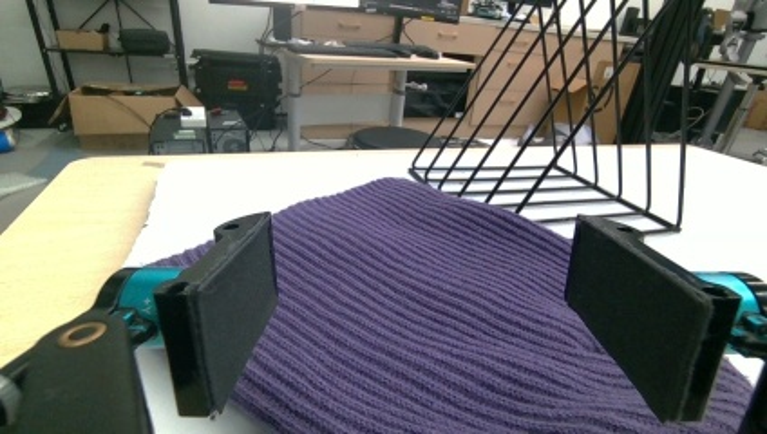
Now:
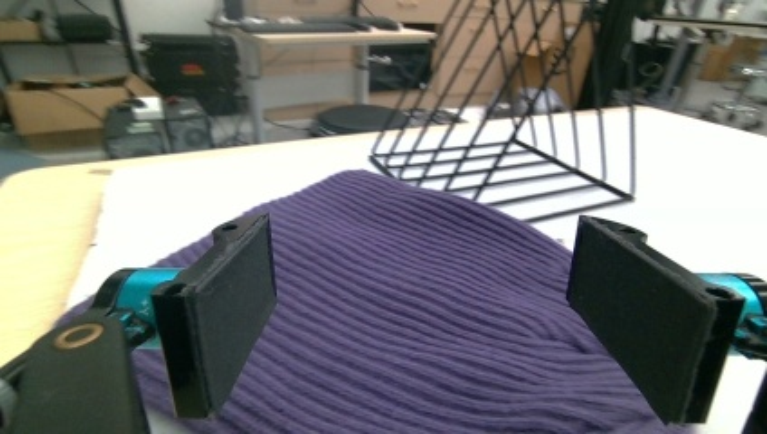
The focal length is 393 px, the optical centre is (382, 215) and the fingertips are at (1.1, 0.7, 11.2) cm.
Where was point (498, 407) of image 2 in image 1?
[543, 411]
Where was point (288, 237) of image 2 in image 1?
[331, 232]
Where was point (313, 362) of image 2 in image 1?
[354, 349]
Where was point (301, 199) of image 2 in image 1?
[344, 200]
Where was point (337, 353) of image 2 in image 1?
[377, 343]
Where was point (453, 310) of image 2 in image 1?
[495, 314]
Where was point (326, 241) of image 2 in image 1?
[368, 239]
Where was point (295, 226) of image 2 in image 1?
[338, 223]
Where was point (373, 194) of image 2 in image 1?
[415, 200]
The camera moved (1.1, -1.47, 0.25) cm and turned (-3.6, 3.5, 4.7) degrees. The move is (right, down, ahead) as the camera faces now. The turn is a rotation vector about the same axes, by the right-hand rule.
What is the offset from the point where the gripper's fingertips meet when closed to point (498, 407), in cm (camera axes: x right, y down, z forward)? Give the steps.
Same point in image 1: (543, 411)
Lens distortion: small
Corrected for the turn = (543, 411) rotated by (3.6, -3.5, -4.7) degrees = (525, 365)
Disparity in y = 365 − 407 = -42 px
Pixels from centre = 365 − 215 = 150 px
Depth = (focal length × move down − pixels from centre × move ahead) / disparity = (393 × (-1.47) − 150 × 0.25) / (-42) = (-577.71 − 37.5) / (-42) = -615.21 / (-42) = 14.6 cm
Right of the camera = (x − centre x) × depth / focal length = (498 − 382) × 14.6 / 393 = 4.3 cm
Down from the camera = (y − centre y) × depth / focal length = (407 − 215) × 14.6 / 393 = 7.1 cm
From the fingertips = (right, down, depth) − fingertips = (4.3, 7.1, 14.6) − (1.1, 0.7, 11.2) = (3.2, 6.4, 3.4) cm
Between the fingers? no
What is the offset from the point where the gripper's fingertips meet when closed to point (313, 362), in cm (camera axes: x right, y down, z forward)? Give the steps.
Same point in image 1: (354, 349)
Lens distortion: small
Corrected for the turn = (354, 349) rotated by (3.6, -3.5, -4.7) degrees = (340, 325)
Disparity in y = 325 − 362 = -37 px
Pixels from centre = 325 − 215 = 110 px
Depth = (focal length × move down − pixels from centre × move ahead) / disparity = (393 × (-1.47) − 110 × 0.25) / (-37) = (-577.71 − 27.5) / (-37) = -605.21 / (-37) = 16.4 cm
Right of the camera = (x − centre x) × depth / focal length = (313 − 382) × 16.4 / 393 = -2.9 cm
Down from the camera = (y − centre y) × depth / focal length = (362 − 215) × 16.4 / 393 = 6.1 cm
From the fingertips = (right, down, depth) − fingertips = (-2.9, 6.1, 16.4) − (1.1, 0.7, 11.2) = (-4.0, 5.4, 5.2) cm
Between the fingers? no
